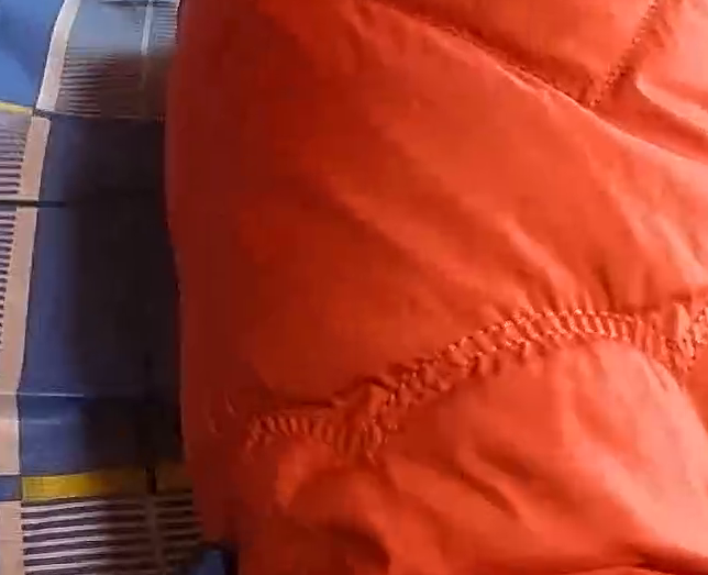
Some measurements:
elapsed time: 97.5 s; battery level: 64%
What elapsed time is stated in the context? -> The stated elapsed time is 97.5 s.
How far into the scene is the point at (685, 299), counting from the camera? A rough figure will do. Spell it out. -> nine centimetres
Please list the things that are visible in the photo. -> Red-orange padded fabric, patterned cloth
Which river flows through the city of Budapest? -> The Danube
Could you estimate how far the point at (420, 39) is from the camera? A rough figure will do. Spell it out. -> ten centimetres
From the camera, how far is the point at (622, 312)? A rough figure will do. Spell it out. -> nine centimetres
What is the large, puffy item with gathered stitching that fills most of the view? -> A quilted, padded fabric item
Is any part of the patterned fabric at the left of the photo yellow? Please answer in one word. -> Yes
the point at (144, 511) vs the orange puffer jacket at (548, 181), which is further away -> the point at (144, 511)
